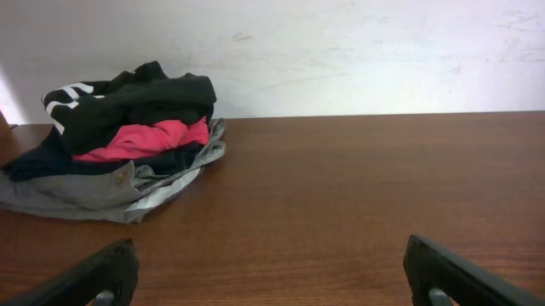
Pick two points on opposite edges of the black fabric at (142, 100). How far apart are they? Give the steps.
True span: about 21.4 cm
Edge pixels: (54, 124), (210, 83)
Span in pixels = sqrt((210 - 54)^2 + (124 - 83)^2) = 161 px
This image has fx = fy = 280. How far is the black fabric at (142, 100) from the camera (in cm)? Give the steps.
Distance from the camera = focal length * true span / span in pixels = 280 * 21.4 / 161 = 37.2 cm
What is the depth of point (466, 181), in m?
0.405
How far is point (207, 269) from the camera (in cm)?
28.5
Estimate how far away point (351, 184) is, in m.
0.407
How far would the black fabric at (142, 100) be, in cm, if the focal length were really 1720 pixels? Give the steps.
Distance from the camera = focal length * true span / span in pixels = 1720 * 21.4 / 161 = 228.6 cm
